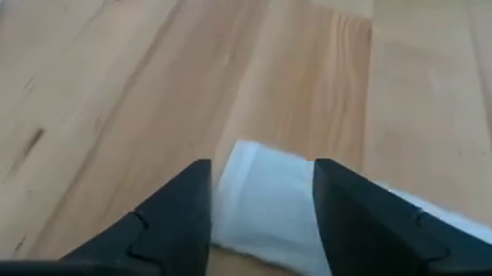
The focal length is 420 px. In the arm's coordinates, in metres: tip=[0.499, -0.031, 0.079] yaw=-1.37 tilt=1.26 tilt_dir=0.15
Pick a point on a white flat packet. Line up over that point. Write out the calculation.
White flat packet: at (263, 210)
Spot straight below the gripper: (259, 202)
Error right in the image ~ 0.002 m
Error up in the image ~ -0.001 m
Image right, in the arm's axes = (cos(yaw), sin(yaw)) = (cos(-1.37), sin(-1.37)) = (0.199, -0.980)
Image up, in the arm's axes = (-sin(yaw), cos(yaw)) = (0.980, 0.199)
Move = error right * image right + error up * image up = 0.002 * (0.199, -0.980) + (-0.001) * (0.980, 0.199) = (-0.001, -0.002) m
Goal = tip + move = (0.499, -0.031) + (-0.001, -0.002) = (0.498, -0.033) m
Distance to move = sqrt((-0.001)**2 + (-0.002)**2) = 0.002 m
Lined up to begin with (within 0.02 m)? 0.002 < 0.02, so yes
